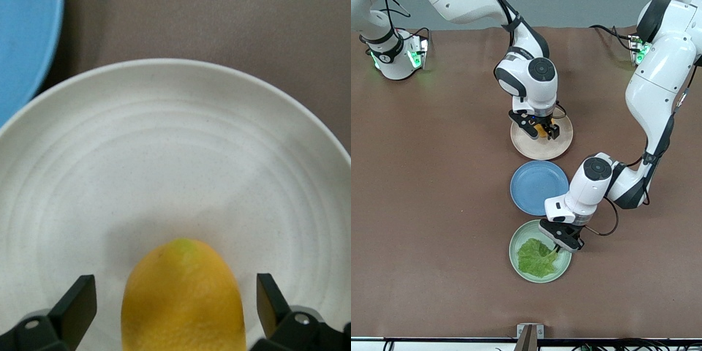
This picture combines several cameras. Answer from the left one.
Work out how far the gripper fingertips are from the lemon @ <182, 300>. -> 4.3 centimetres
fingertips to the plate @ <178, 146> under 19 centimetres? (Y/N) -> Y
